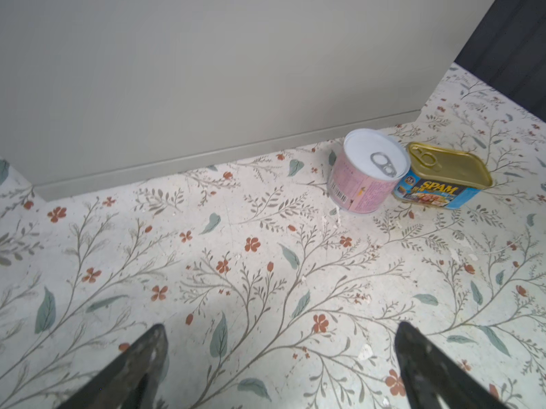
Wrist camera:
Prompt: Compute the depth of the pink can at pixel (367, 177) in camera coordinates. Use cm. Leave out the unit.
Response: 23.3

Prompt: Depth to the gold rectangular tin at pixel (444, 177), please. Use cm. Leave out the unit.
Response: 25.7

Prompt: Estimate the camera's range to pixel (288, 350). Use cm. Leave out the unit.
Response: 19.4

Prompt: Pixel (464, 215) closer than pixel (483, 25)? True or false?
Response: True

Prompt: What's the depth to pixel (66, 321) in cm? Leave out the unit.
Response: 19.0

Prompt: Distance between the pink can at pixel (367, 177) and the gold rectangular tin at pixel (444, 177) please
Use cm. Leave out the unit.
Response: 10.3

